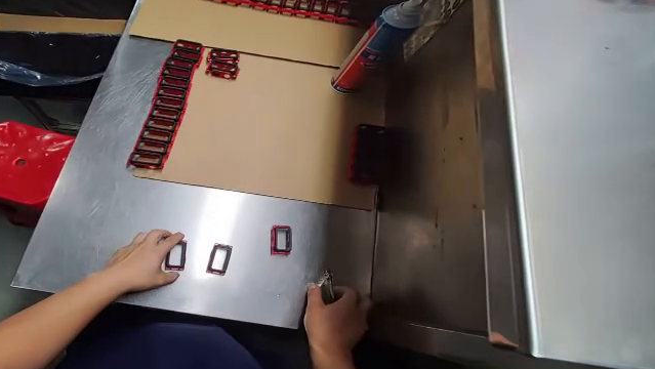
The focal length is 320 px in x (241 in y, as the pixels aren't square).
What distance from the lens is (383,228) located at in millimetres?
649

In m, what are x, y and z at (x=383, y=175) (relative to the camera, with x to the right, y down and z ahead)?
(0.093, -0.020, 0.687)

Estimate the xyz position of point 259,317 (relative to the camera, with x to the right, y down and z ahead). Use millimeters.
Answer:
(-95, 274, 483)

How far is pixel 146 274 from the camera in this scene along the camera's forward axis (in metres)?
0.377

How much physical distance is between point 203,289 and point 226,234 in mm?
124

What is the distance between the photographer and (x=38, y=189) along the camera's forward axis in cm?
69.1

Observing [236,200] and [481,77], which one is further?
[236,200]

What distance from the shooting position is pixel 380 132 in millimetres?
724

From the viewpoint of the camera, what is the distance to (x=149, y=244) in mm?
410

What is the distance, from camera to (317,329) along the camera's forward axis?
0.453 metres

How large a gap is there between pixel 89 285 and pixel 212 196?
0.918ft

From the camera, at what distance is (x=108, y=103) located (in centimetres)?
54.9

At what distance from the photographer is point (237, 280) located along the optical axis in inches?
19.39

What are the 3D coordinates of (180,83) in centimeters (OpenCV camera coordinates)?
(-26.9, -26.3, 59.9)

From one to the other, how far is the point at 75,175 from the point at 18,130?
53.9 centimetres

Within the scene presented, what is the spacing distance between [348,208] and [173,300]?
14.75 inches

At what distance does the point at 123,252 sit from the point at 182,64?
1.646 feet

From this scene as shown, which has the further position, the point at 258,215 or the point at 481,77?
the point at 258,215

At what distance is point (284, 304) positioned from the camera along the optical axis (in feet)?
1.675

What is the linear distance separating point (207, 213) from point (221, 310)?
211 mm
